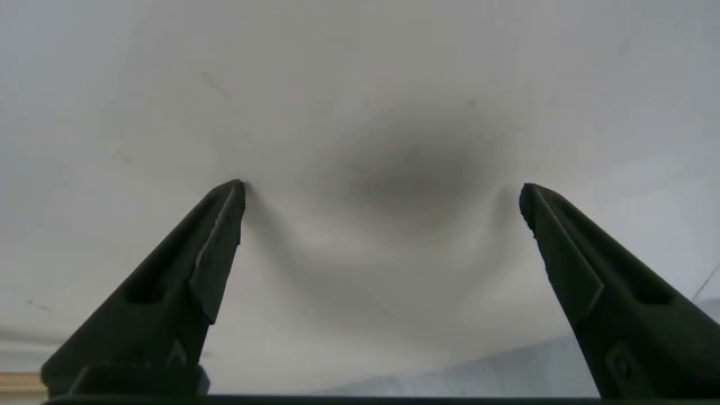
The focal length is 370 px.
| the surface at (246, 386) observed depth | 499 mm |
